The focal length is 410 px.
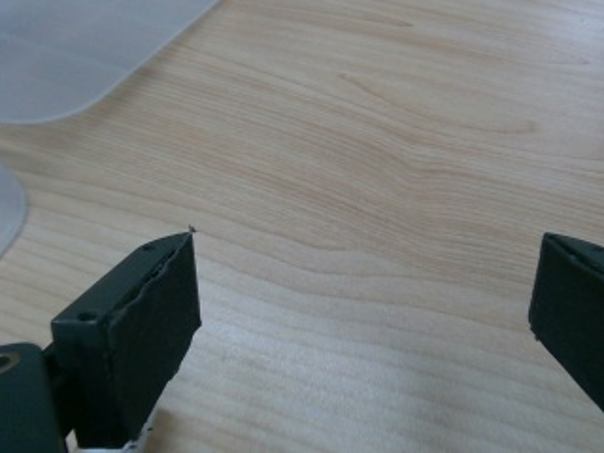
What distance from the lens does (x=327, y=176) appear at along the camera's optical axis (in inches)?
6.91

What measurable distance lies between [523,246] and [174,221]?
0.14 m

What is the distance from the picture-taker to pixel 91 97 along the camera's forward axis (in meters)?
0.20

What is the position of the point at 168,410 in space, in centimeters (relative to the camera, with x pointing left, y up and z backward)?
(4.1, -5.7, -12.8)

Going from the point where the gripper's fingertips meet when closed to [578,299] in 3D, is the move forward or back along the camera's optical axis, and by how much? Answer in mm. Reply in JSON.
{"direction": "back", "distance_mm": 34}

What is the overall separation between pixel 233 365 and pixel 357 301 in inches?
1.87

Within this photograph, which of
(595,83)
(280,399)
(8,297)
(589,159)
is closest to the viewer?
(280,399)

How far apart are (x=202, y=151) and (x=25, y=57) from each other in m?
0.12

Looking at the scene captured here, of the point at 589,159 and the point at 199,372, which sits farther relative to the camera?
the point at 589,159

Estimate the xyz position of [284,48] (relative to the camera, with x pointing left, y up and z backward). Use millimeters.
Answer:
(9, 97, -223)

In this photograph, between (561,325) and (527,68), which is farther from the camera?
(527,68)

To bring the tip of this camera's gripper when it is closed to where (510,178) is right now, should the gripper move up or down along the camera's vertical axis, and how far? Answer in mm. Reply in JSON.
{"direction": "up", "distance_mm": 30}

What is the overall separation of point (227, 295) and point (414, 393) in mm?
71

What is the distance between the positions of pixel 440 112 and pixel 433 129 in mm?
13

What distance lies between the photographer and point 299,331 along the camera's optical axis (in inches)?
5.52

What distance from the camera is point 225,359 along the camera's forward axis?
0.14 metres

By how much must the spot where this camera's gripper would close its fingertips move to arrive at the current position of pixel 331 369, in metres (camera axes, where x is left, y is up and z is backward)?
(0.006, -0.038, -0.022)

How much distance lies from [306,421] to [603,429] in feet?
0.30

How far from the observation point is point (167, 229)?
0.535 ft

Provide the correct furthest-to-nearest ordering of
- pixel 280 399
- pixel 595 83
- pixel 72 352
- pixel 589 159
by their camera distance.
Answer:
pixel 595 83, pixel 589 159, pixel 280 399, pixel 72 352

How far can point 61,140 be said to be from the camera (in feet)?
0.62

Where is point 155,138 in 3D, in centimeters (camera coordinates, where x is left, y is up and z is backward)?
(6.5, 4.0, -18.8)

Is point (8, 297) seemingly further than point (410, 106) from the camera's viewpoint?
No

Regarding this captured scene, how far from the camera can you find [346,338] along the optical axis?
0.14 metres

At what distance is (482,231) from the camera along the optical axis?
160 millimetres

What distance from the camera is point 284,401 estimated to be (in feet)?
0.42

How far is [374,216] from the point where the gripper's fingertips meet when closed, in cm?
5.6
